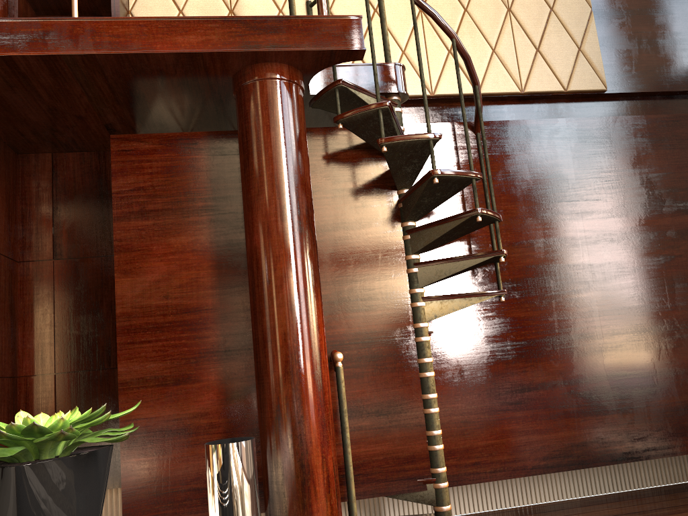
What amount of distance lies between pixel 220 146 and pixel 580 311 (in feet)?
6.46

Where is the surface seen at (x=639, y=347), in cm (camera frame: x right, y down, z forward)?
(150, 45, 301)

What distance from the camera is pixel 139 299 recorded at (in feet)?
8.90

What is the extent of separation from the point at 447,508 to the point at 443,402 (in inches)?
18.6

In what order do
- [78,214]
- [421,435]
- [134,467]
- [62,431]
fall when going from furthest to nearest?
[78,214] > [421,435] > [134,467] > [62,431]

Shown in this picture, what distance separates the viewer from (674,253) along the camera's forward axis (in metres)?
3.14

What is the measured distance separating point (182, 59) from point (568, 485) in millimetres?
3042

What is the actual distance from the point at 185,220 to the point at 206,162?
30 cm

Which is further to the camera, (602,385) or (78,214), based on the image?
(78,214)

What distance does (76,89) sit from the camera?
266 centimetres

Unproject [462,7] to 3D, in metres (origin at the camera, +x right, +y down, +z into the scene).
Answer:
(0.78, -1.65, 3.91)

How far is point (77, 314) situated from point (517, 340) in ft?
7.53

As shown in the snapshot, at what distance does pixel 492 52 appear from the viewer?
3.87 metres

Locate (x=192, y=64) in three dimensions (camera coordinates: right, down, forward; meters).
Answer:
(-0.65, -0.83, 2.55)

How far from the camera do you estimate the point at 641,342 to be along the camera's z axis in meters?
3.02

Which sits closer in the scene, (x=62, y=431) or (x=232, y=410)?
(x=62, y=431)

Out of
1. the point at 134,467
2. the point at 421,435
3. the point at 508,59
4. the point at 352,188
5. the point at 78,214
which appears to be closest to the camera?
the point at 134,467

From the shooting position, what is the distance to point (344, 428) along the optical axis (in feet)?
8.40

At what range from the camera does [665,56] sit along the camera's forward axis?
408 cm

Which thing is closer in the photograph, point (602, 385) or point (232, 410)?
point (232, 410)

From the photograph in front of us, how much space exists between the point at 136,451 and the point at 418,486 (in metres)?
1.27

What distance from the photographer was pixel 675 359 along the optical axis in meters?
3.03

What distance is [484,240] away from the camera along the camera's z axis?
3.00 m
